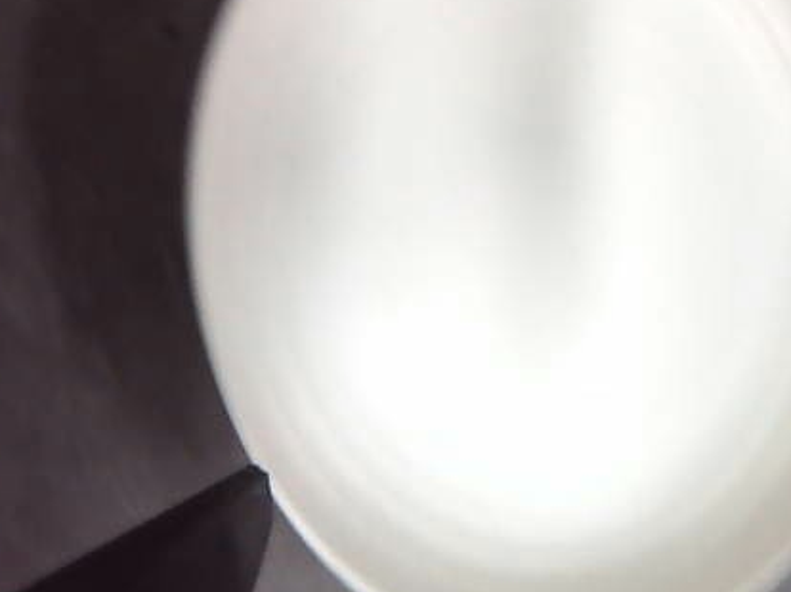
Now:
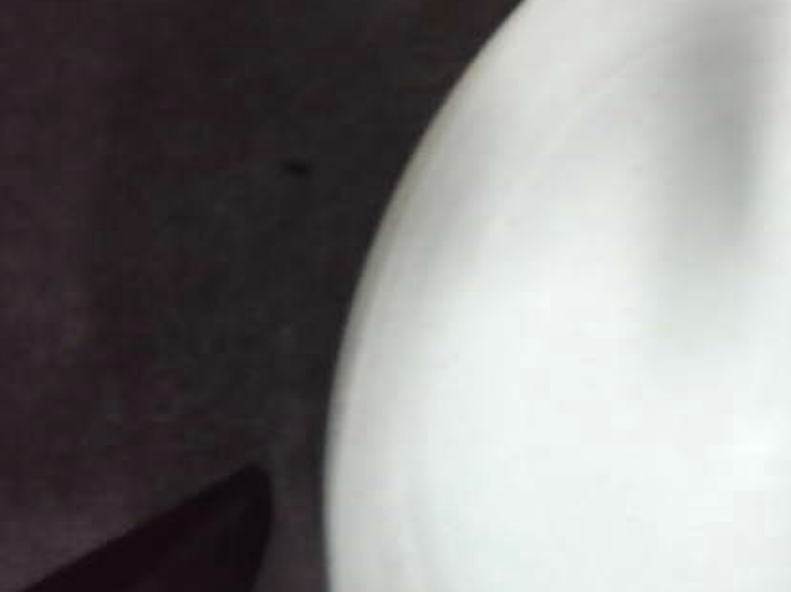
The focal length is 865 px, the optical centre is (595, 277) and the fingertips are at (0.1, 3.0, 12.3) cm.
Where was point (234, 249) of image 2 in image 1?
[126, 91]
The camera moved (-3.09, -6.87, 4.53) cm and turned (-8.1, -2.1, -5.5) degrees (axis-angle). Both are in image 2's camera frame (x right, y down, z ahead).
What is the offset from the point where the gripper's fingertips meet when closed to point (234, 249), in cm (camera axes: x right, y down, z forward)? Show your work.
Match in image 1: (126, 91)
Lens distortion: small
Without the rotation = (126, 91) rotated by (8.1, 2.1, 5.5) degrees = (173, -81)
Shift in y = -81 - 249 = -330 px
Pixels from centre = -81 - 277 = -358 px
Depth = (focal length * move down - pixels from centre * move ahead) / shift = (865 * (-6.87) - (-358) * 4.53) / (-330) = (-5942.55 - (-1621.74)) / (-330) = -4320.81 / (-330) = 13.1 cm
Right of the camera = (x - centre x) * depth / focal length = (234 - 595) * 13.1 / 865 = -5.5 cm
Down from the camera = (y - centre y) * depth / focal length = (249 - 277) * 13.1 / 865 = -0.4 cm
From the fingertips = (right, down, depth) - fingertips = (-5.5, -0.4, 13.1) - (0.1, 3.0, 12.3) = (-5.6, -3.4, 0.8) cm
Between the fingers? no
